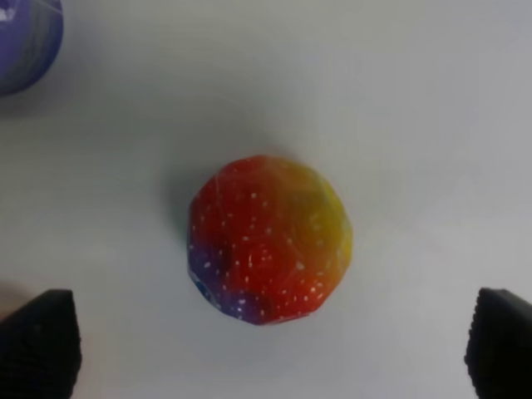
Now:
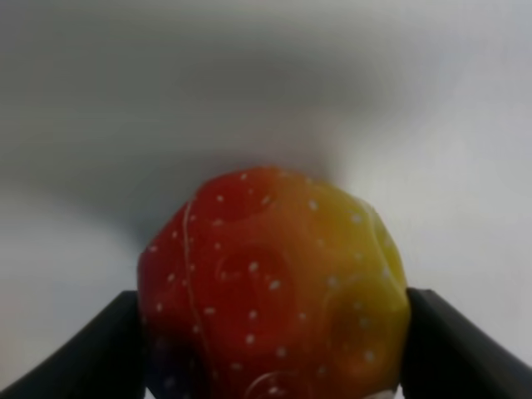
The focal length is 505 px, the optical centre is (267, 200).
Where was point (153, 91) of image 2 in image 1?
[188, 158]
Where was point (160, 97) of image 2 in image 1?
[192, 161]
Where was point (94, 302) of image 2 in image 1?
[157, 296]
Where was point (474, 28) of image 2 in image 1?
[365, 105]
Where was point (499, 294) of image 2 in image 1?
[418, 267]
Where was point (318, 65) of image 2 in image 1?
[280, 134]
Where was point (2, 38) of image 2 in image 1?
[104, 138]
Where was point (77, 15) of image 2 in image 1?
[145, 121]
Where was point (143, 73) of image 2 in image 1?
[182, 149]
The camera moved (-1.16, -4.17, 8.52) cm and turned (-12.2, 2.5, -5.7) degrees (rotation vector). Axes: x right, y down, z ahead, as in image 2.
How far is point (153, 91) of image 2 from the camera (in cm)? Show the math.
Same point in image 1: (188, 158)
Lens distortion: small
Corrected for the turn = (188, 158) rotated by (12.2, -2.5, 5.7) degrees = (172, 36)
Shift in y = 36 - 91 = -55 px
Pixels from centre = 36 - 200 = -164 px
Depth = (focal length × move down - pixels from centre × move ahead) / shift = (505 × (-4.17) - (-164) × 8.52) / (-55) = (-2105.85 - (-1397.28)) / (-55) = -708.57 / (-55) = 12.9 cm
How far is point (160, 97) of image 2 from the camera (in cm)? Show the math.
Same point in image 1: (192, 161)
Lens distortion: small
Corrected for the turn = (192, 161) rotated by (12.2, -2.5, 5.7) degrees = (176, 40)
Shift in y = 40 - 97 = -57 px
Pixels from centre = 40 - 200 = -160 px
Depth = (focal length × move down - pixels from centre × move ahead) / shift = (505 × (-4.17) - (-160) × 8.52) / (-57) = (-2105.85 - (-1363.2)) / (-57) = -742.65 / (-57) = 13.0 cm
